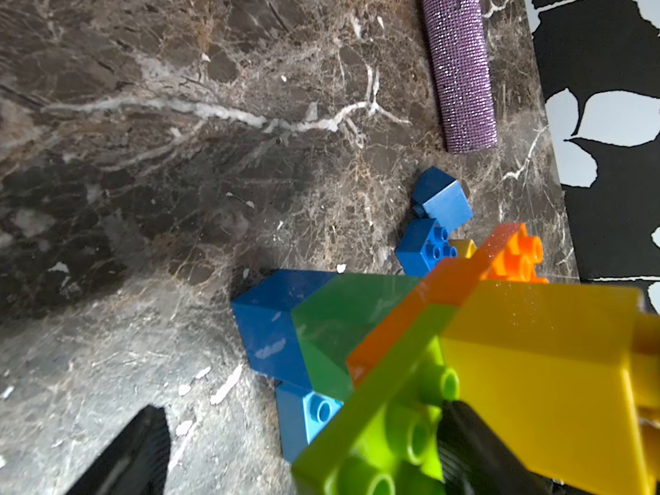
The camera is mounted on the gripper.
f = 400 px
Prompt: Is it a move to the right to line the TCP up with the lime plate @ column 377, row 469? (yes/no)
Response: yes

